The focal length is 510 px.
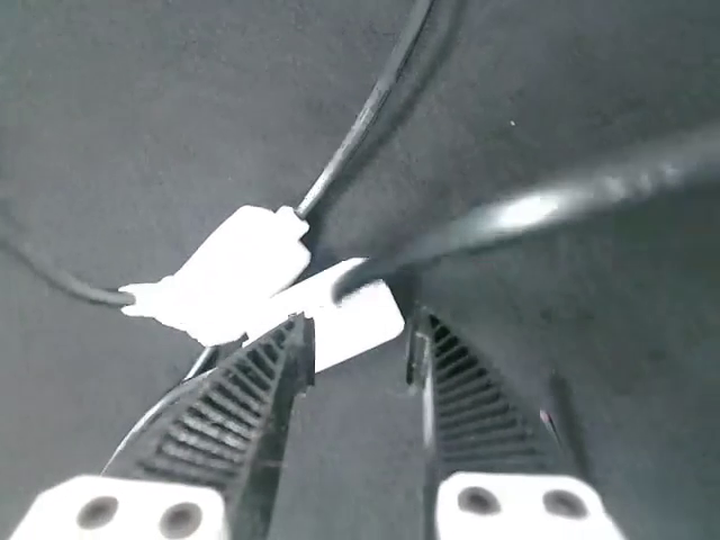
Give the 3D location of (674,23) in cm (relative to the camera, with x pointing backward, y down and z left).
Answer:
(-14.7, -6.9, -9.2)

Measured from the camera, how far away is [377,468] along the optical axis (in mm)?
184

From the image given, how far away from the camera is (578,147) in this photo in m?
0.157

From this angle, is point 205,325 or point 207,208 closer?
point 205,325

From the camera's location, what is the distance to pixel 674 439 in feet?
0.492

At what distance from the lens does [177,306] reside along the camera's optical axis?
0.548ft

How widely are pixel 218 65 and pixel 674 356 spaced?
189mm

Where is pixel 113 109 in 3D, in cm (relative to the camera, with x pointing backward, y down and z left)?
(-22.4, -6.7, 10.5)

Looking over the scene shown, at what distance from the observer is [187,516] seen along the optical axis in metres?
0.075

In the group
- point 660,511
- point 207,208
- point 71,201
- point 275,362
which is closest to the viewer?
point 275,362

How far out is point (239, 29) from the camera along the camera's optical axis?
7.86 inches

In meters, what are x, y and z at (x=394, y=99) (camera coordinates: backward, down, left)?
(-0.178, -0.057, -0.014)

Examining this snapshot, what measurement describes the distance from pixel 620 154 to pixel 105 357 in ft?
0.717

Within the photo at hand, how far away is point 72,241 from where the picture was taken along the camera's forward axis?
23.5cm

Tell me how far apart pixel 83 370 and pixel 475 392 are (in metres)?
0.200

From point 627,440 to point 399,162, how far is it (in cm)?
11.3

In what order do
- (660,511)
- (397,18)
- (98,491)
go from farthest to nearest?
1. (397,18)
2. (660,511)
3. (98,491)

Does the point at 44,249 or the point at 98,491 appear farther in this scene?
the point at 44,249

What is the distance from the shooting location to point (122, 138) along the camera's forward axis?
8.75 inches

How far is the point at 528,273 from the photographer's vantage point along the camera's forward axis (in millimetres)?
163

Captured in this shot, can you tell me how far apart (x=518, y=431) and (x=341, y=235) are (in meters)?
0.109

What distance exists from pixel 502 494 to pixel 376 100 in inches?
5.19

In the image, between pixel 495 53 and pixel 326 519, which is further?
pixel 326 519
